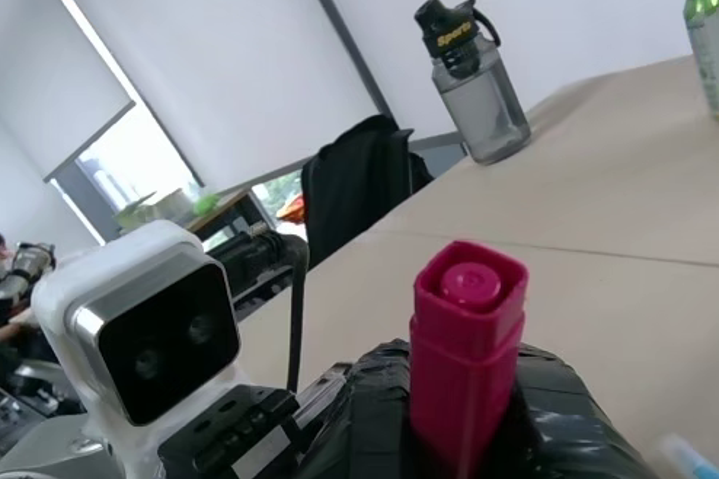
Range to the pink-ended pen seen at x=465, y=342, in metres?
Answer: The camera is 0.060m from the pink-ended pen seen at x=465, y=342.
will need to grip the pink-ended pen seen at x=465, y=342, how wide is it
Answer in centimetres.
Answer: I'd put it at 1.2cm.
